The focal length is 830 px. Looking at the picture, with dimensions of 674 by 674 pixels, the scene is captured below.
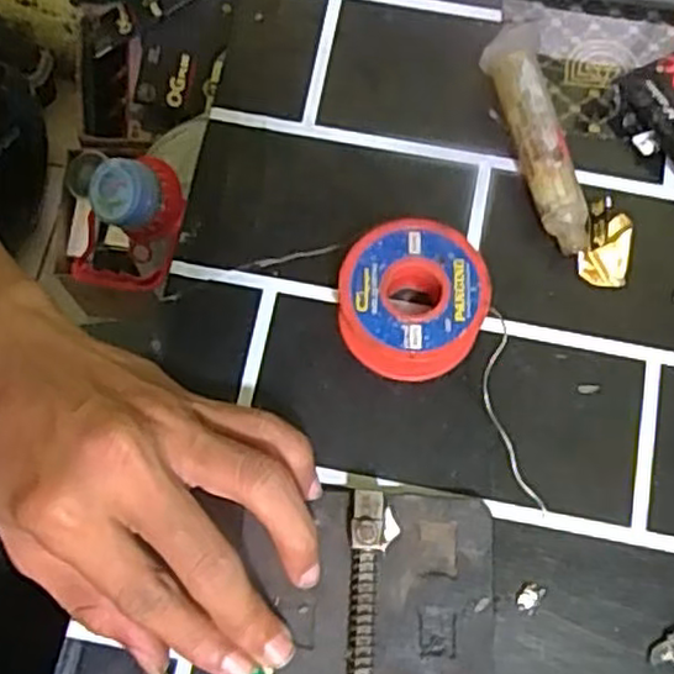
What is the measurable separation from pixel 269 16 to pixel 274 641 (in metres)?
0.258

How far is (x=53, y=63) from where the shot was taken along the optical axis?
3.987 feet

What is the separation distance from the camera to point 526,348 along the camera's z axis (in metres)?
0.320

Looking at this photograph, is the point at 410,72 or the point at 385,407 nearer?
the point at 385,407

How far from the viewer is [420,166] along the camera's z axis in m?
0.345

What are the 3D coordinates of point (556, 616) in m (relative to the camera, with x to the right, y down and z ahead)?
(0.078, 0.099, 0.290)

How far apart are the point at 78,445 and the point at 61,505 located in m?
0.019

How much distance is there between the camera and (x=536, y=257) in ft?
1.096

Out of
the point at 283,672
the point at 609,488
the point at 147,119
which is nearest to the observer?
the point at 283,672

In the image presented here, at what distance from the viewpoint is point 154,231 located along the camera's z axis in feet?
2.449

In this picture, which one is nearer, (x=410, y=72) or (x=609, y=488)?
(x=609, y=488)

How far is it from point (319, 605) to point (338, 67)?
0.726ft

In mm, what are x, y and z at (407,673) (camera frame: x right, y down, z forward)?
(24, 114, 276)

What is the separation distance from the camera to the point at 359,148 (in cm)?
34.9

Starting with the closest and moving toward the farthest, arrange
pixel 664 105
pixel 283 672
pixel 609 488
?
pixel 283 672
pixel 609 488
pixel 664 105

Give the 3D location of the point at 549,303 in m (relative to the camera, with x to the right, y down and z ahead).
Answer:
(0.084, -0.013, 0.327)

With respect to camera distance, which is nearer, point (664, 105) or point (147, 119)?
point (664, 105)

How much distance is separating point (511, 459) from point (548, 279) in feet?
0.249

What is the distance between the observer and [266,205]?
33.9 cm

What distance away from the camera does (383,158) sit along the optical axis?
1.139 feet

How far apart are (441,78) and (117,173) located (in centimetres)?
42.3

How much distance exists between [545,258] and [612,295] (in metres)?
0.030

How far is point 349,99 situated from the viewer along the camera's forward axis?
35.1 cm
